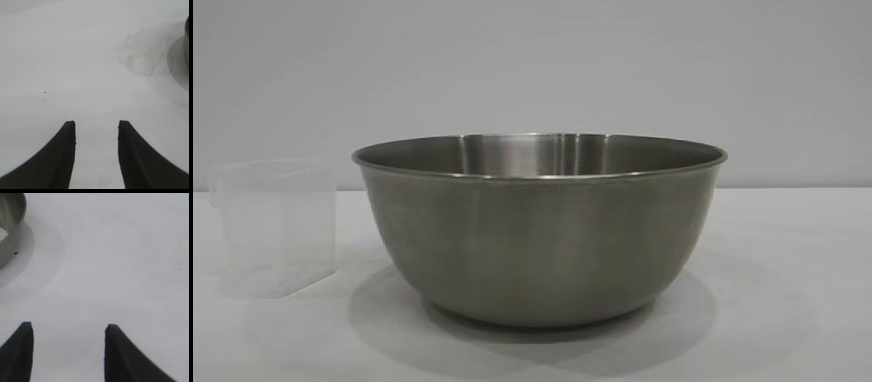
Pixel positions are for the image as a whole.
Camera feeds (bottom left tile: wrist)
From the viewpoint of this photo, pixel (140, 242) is 38.7 cm away.
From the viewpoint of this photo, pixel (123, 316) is 31.7 cm away.
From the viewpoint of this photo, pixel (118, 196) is 44.7 cm away.
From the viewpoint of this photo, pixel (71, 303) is 32.4 cm away.
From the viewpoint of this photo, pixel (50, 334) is 30.0 cm away.
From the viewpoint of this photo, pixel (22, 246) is 37.6 cm away.
